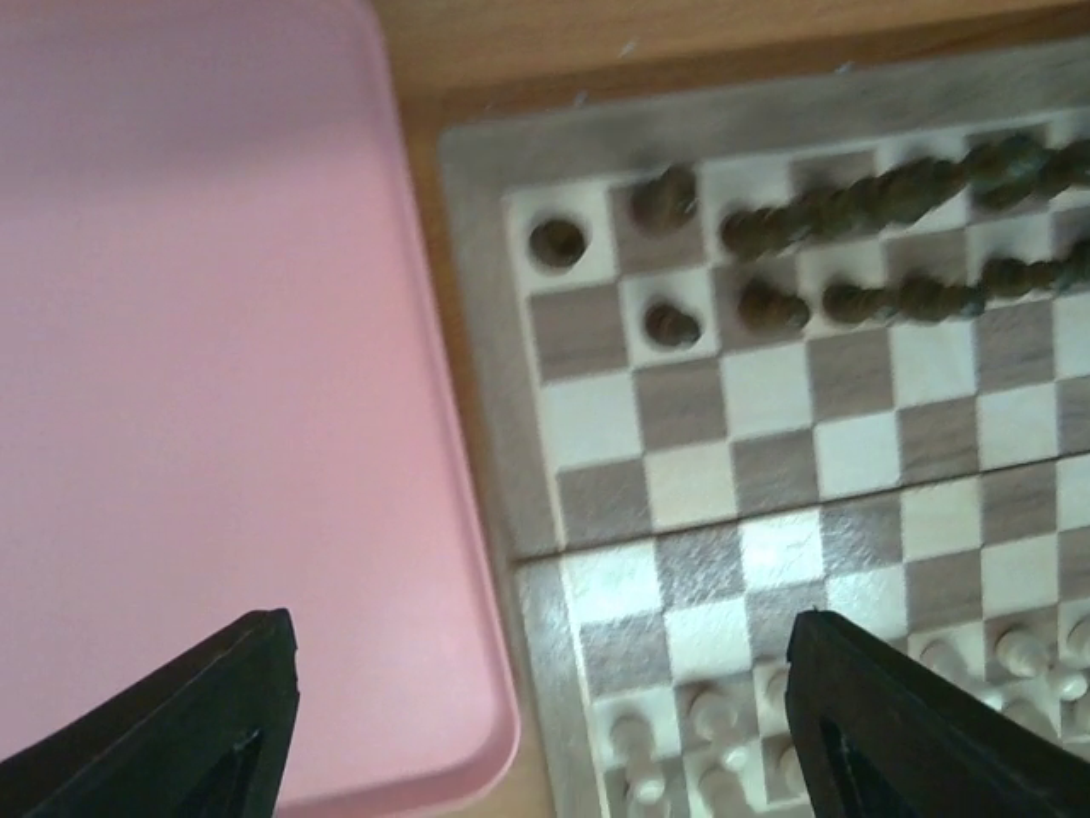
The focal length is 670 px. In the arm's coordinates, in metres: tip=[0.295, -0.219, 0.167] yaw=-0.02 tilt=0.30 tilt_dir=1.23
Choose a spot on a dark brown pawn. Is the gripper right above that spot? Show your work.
Dark brown pawn: pixel (557, 242)
Where the gripper would land: (505, 457)
Offset right in the image ~ 0.018 m
Offset up in the image ~ 0.069 m
Image right, in the arm's axes = (cos(yaw), sin(yaw)) = (cos(-0.02), sin(-0.02)) = (1.000, -0.020)
Image up, in the arm's axes = (-sin(yaw), cos(yaw)) = (0.020, 1.000)
Move = offset right * image right + offset up * image up = 0.018 * (1.000, -0.020) + 0.069 * (0.020, 1.000) = (0.019, 0.069) m
Goal = tip + move = (0.295, -0.219) + (0.019, 0.069) = (0.314, -0.150) m
Length of the move = sqrt(0.019**2 + 0.069**2) = 0.072 m
Lined up (within 0.02 m)? 0.072 >= 0.02, so no
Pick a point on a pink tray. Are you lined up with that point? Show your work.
Pink tray: pixel (229, 425)
Where the gripper would land: (505, 457)
Offset right in the image ~ -0.097 m
Offset up in the image ~ 0.008 m
Image right, in the arm's axes = (cos(yaw), sin(yaw)) = (cos(-0.02), sin(-0.02)) = (1.000, -0.020)
Image up, in the arm's axes = (-sin(yaw), cos(yaw)) = (0.020, 1.000)
Move = offset right * image right + offset up * image up = -0.097 * (1.000, -0.020) + 0.008 * (0.020, 1.000) = (-0.097, 0.010) m
Goal = tip + move = (0.295, -0.219) + (-0.097, 0.010) = (0.198, -0.209) m
Length of the move = sqrt((-0.097)**2 + 0.010**2) = 0.098 m
Lined up (within 0.02 m)? 0.098 >= 0.02, so no
